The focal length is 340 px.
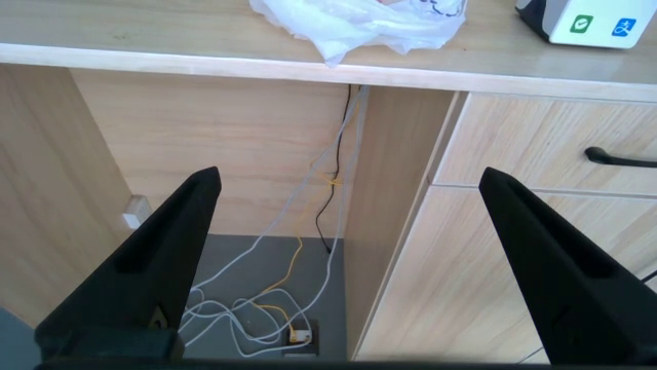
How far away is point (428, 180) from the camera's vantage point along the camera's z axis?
0.45 metres

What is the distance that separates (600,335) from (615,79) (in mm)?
383

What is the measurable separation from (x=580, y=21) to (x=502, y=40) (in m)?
0.08

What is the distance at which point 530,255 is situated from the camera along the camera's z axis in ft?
0.33

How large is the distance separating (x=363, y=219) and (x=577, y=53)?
0.57m

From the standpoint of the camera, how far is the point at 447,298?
0.67m

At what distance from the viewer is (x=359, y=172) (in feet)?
3.20

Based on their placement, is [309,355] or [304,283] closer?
[309,355]

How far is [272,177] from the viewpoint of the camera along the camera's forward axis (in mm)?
1123

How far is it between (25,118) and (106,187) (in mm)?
327

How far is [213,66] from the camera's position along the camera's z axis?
1.035 feet

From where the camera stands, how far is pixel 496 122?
14.67 inches

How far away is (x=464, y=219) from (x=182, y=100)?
31.18 inches

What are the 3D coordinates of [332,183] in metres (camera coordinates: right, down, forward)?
(0.011, -0.020, 1.121)

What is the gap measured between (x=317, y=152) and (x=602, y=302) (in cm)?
98.8

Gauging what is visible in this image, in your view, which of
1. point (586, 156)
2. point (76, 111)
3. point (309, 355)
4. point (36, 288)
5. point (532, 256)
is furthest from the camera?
point (309, 355)

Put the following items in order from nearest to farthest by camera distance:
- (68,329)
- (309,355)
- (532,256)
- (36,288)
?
(68,329) → (532,256) → (36,288) → (309,355)

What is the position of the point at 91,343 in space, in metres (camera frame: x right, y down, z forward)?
(-0.045, 0.029, 0.064)

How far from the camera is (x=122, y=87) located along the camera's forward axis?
2.955ft

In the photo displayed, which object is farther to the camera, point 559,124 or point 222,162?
point 222,162

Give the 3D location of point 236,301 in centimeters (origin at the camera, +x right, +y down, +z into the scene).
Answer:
(-31.8, 38.6, 117.4)

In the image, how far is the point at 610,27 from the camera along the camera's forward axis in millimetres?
379

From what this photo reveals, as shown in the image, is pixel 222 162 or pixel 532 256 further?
pixel 222 162
